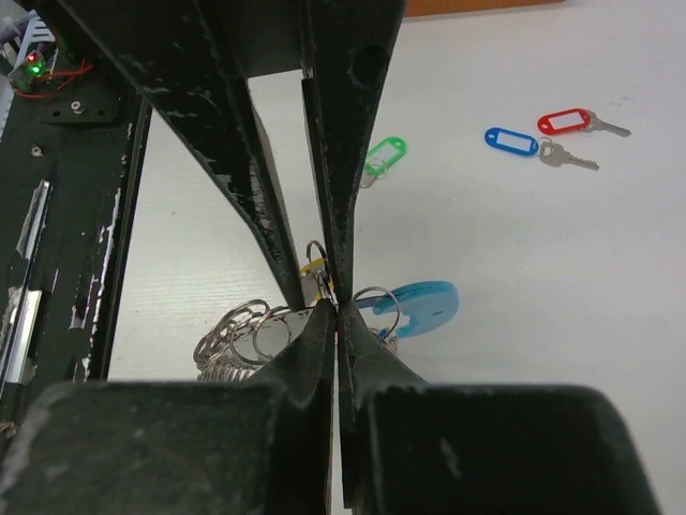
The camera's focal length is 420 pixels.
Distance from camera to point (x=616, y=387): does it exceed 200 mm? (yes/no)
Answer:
yes
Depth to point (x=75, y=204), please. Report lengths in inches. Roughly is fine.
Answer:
14 in
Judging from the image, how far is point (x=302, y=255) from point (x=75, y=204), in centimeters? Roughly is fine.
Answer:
20 cm
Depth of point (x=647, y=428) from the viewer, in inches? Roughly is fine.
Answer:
12 in
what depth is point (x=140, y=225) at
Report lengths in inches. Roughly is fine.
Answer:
14 in
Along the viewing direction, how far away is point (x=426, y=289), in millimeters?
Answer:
176 mm
